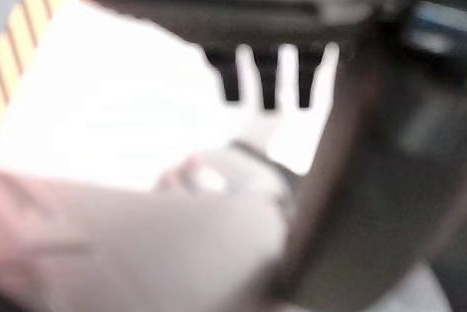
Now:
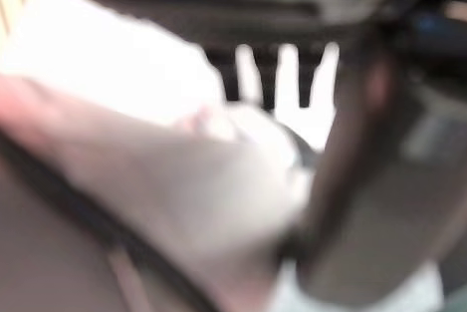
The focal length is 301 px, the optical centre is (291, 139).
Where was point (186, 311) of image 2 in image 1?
out of view
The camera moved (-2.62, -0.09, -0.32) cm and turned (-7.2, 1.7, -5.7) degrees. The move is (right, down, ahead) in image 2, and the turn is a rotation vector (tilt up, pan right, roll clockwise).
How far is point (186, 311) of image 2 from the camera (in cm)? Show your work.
In image 1: out of view, so can't triangulate
Estimated depth ≈ 7.0 cm
